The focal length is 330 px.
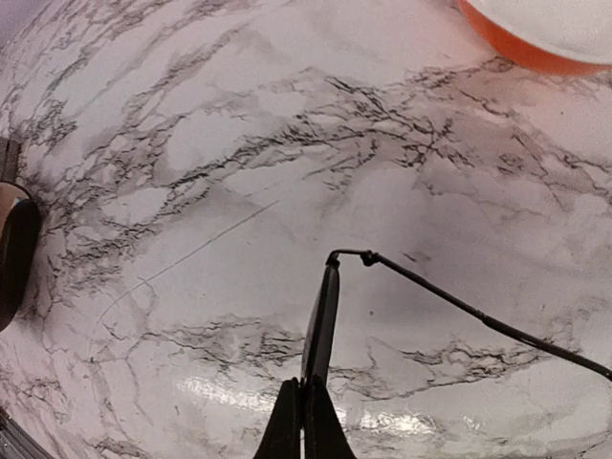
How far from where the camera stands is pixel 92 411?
9.01 inches

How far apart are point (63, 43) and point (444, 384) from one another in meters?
0.54

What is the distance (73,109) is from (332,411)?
1.197 feet

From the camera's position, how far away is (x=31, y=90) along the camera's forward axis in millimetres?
339

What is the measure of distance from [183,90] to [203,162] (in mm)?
66

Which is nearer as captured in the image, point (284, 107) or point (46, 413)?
point (284, 107)

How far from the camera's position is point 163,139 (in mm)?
223

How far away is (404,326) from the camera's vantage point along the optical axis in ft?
0.51

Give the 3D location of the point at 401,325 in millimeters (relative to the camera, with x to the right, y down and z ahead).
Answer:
(52, 50, 157)

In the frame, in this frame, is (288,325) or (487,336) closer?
(487,336)

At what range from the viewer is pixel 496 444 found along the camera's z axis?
0.426 feet

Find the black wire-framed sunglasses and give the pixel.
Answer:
[321, 320]

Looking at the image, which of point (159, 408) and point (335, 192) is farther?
point (159, 408)

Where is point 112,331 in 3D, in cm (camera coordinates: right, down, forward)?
(-14.6, 8.2, 22.3)

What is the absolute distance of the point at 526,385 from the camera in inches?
5.11

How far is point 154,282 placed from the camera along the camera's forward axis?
212 mm

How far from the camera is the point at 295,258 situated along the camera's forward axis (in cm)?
18.0

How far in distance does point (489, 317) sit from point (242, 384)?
144 millimetres
